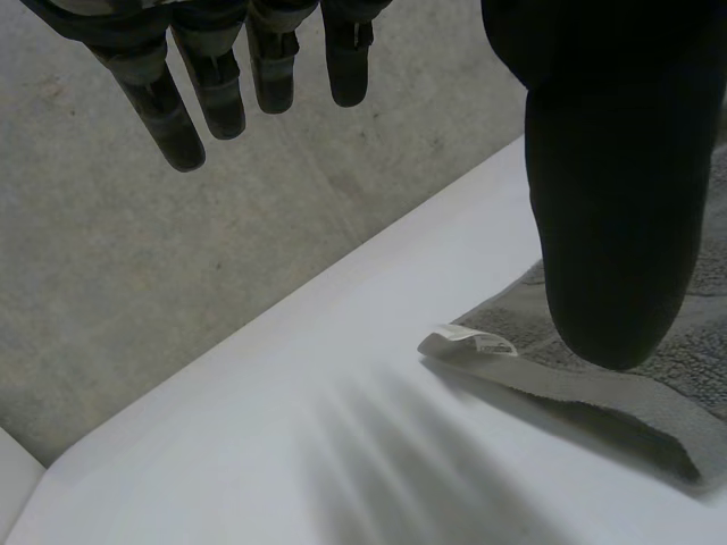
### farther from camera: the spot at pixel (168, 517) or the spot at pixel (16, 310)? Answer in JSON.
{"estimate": "spot at pixel (16, 310)"}

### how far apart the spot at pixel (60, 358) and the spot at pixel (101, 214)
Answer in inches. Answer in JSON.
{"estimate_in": 8.4}

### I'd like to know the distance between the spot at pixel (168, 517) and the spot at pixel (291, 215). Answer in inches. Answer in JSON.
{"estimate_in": 17.5}

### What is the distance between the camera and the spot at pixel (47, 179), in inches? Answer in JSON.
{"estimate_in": 23.1}

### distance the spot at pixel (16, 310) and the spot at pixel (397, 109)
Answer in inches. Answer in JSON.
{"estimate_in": 25.0}

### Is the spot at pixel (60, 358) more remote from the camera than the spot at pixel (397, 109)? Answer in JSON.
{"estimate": false}

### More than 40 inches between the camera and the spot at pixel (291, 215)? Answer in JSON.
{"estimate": false}

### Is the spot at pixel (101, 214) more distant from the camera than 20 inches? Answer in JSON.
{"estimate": true}

